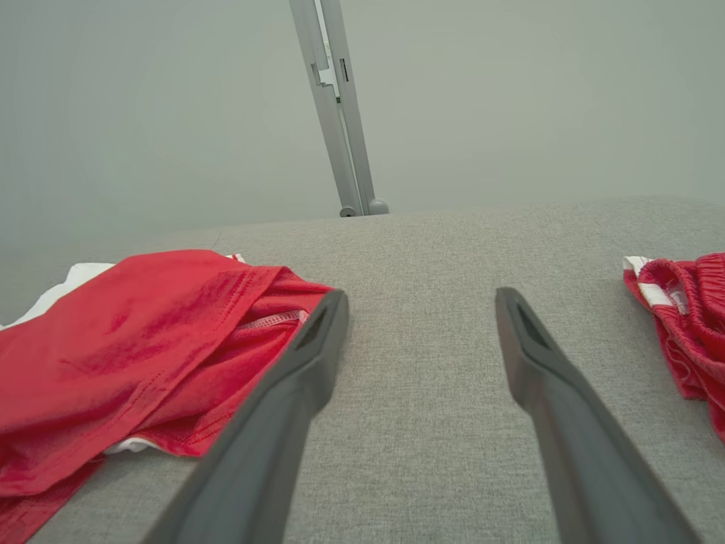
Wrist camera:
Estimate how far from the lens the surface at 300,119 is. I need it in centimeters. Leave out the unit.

69

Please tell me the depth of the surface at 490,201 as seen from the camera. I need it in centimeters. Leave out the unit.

73

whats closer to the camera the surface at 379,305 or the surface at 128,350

surface at 128,350

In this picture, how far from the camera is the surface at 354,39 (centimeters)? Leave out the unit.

61

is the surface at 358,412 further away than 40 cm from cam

no

